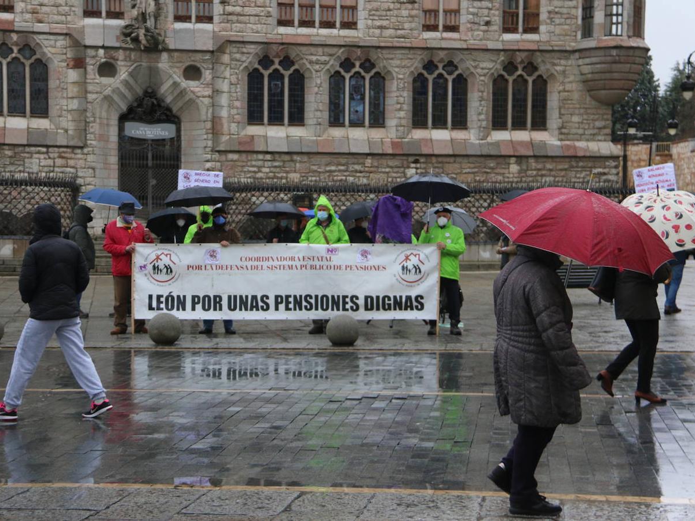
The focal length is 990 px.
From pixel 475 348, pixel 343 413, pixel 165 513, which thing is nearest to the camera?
pixel 165 513

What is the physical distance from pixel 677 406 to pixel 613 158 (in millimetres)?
23318

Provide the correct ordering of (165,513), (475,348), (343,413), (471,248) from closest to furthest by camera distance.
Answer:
(165,513) < (343,413) < (475,348) < (471,248)

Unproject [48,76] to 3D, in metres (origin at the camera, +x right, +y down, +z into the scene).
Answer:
(-8.75, -5.41, 28.82)

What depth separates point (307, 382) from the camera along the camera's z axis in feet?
33.5

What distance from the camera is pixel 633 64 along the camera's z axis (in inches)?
1193

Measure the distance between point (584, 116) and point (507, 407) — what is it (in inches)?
1052

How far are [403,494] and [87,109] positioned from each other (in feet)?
81.0

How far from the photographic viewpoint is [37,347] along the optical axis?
847 centimetres

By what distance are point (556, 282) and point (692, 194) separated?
517cm

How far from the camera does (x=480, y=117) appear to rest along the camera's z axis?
3084 cm

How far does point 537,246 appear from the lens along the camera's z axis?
529 centimetres

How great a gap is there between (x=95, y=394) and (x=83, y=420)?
254mm

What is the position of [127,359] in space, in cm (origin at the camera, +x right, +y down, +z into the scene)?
(-268, 121, 1198)

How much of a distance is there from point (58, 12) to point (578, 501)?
85.2ft

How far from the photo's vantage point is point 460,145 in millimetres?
30675

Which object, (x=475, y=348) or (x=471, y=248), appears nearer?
(x=475, y=348)

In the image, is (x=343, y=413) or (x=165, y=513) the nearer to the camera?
(x=165, y=513)

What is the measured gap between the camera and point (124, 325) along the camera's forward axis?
1434 cm

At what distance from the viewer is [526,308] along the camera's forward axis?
5475 mm

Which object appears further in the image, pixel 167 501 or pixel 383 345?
pixel 383 345

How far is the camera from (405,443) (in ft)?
24.4

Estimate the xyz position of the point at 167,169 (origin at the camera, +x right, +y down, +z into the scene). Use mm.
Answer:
(-5507, -2784, 30069)
